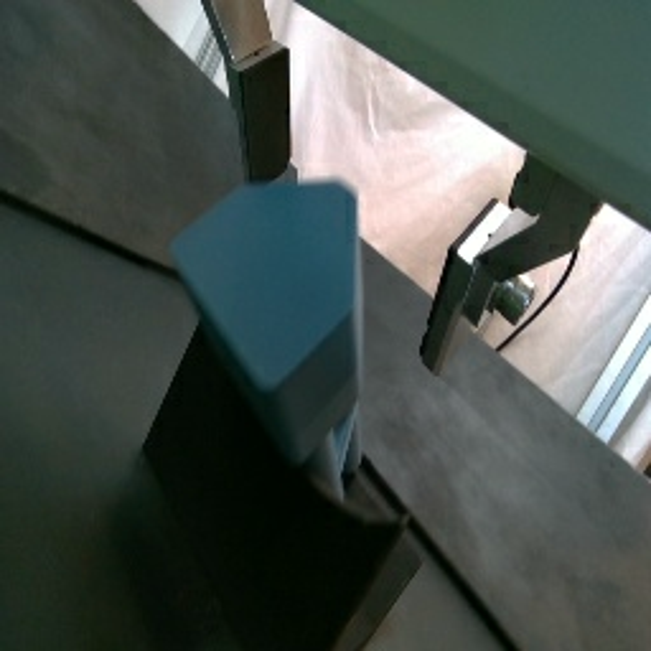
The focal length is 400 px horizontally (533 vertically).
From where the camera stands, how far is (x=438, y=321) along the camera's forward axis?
117mm

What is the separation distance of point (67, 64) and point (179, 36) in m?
0.717

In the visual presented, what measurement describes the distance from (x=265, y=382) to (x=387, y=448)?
0.301 metres

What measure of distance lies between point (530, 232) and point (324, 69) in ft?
2.639

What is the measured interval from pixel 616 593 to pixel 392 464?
19.2 cm

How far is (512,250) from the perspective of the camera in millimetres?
96

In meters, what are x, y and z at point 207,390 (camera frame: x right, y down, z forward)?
(-0.052, 0.022, 0.189)

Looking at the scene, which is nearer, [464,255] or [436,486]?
[464,255]

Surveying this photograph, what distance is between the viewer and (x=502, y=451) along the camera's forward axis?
15.32 inches

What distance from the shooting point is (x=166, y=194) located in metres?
0.424

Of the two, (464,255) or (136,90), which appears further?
(136,90)

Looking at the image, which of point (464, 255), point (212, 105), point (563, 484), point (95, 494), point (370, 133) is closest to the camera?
point (464, 255)

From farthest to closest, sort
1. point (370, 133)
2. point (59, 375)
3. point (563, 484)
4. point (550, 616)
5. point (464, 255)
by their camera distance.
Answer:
point (370, 133), point (563, 484), point (550, 616), point (59, 375), point (464, 255)

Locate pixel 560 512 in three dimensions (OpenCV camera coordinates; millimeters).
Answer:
(220, 125, 357)

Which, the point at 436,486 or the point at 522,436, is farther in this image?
the point at 522,436

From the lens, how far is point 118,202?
375mm

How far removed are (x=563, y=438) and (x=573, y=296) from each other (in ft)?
0.604

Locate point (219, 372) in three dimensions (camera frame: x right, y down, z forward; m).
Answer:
(-0.046, 0.016, 0.186)

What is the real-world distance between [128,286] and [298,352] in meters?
0.283

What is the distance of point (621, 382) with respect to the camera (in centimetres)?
45.4

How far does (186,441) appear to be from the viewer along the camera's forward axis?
19.1cm

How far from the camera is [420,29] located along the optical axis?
71mm

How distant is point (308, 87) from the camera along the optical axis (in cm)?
81.3
